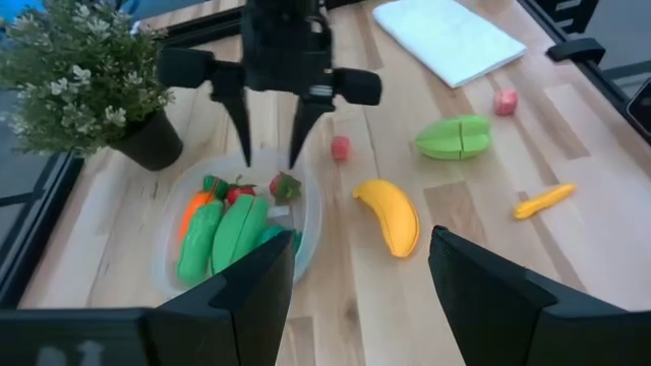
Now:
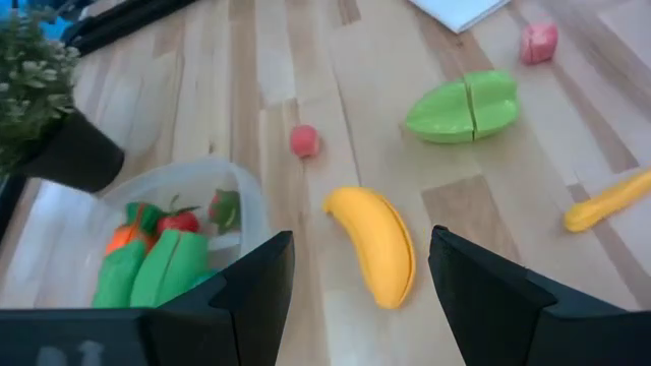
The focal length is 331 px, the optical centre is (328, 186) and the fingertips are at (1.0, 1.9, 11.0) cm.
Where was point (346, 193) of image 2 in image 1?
[374, 182]
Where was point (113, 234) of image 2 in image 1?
[194, 195]
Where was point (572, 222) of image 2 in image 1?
[518, 212]
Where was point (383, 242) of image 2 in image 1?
[400, 213]
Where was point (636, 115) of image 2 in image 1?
[559, 153]
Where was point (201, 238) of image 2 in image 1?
[267, 204]
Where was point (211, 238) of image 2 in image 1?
[269, 208]
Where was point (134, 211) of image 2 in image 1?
[211, 182]
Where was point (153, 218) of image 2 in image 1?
[224, 188]
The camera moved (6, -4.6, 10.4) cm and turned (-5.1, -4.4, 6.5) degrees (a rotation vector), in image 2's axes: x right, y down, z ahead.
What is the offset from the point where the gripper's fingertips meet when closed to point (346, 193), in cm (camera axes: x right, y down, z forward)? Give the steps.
Match in image 1: (374, 182)
Lens distortion: small
Corrected for the turn = (374, 182) rotated by (5.1, 4.4, -6.5) degrees = (398, 145)
Parallax in x = 398 - 346 = 52 px
Pixels from centre = 398 - 328 = 70 px
Depth = (focal length * move right - pixels from centre * move ahead) / parallax = (331 * 6 - 70 * 10.4) / 52 = (1986 - 728) / 52 = 1258 / 52 = 24.2 cm
Right of the camera = (x - centre x) * depth / focal length = (346 - 328) * 24.2 / 331 = 1.3 cm
Down from the camera = (y - centre y) * depth / focal length = (193 - 186) * 24.2 / 331 = 0.5 cm
Offset = (right, down, depth) - fingertips = (1.3, 0.5, 24.2) - (1.0, 1.9, 11.0) = (0.3, -1.4, 13.2) cm
Between the fingers? no
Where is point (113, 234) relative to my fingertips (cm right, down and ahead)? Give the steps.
Match in image 1: (194, 195)
Lens distortion: small
Corrected for the turn = (194, 195) rotated by (5.1, 4.4, -6.5) degrees = (223, 179)
Parallax in x = 223 - 113 = 110 px
Pixels from centre = 223 - 328 = -105 px
Depth = (focal length * move right - pixels from centre * move ahead) / parallax = (331 * 6 - (-105) * 10.4) / 110 = (1986 - (-1092)) / 110 = 3078 / 110 = 28.0 cm
Right of the camera ≈ -18.5 cm
Down from the camera ≈ 4.1 cm
Offset = (right, down, depth) - fingertips = (-18.5, 4.1, 28.0) - (1.0, 1.9, 11.0) = (-19.5, 2.2, 17.0) cm
Between the fingers? no
